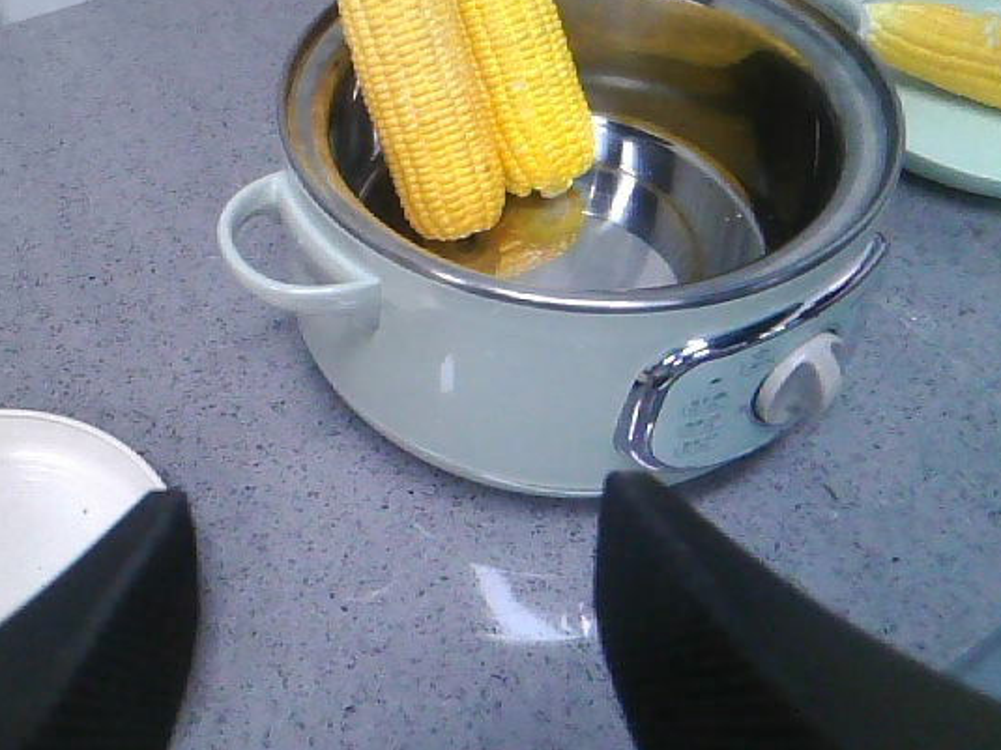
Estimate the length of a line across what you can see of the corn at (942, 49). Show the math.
True size ≈ 4.4 cm
Opposite edges: (935, 84), (951, 5)
Apparent size = √((951 − 935)² + (84 − 5)²) = 81 px
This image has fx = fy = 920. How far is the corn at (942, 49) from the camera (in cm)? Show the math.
Depth = focal length × true size / apparent size = 920 × 4.4 / 81 = 50.0 cm
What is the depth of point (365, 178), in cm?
40.5
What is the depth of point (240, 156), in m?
0.550
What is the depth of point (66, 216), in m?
0.519
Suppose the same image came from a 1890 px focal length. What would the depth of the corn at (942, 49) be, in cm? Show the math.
Depth = focal length × true size / apparent size = 1890 × 4.4 / 81 = 102.7 cm
